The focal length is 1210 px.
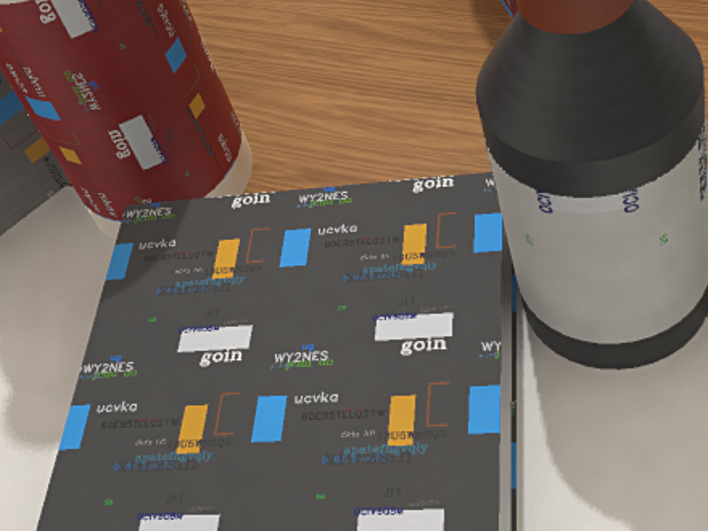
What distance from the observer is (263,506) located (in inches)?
13.66

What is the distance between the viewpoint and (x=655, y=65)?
1.004 ft

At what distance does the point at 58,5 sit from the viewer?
0.374 metres

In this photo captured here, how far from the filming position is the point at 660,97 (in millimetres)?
307

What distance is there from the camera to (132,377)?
1.266 feet

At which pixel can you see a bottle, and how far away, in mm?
(599, 152), 309 mm

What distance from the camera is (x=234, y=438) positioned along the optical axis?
1.191 feet

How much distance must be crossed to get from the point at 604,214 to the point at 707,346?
8.2 cm

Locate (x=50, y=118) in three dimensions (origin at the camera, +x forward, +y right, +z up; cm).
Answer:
(41.6, -10.5, 5.1)

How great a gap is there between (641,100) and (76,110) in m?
0.197

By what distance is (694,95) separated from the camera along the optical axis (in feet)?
1.029

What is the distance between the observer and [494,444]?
34.1cm

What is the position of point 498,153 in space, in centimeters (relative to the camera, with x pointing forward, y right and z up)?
(33.1, 3.9, 3.1)

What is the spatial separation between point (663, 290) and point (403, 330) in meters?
0.078
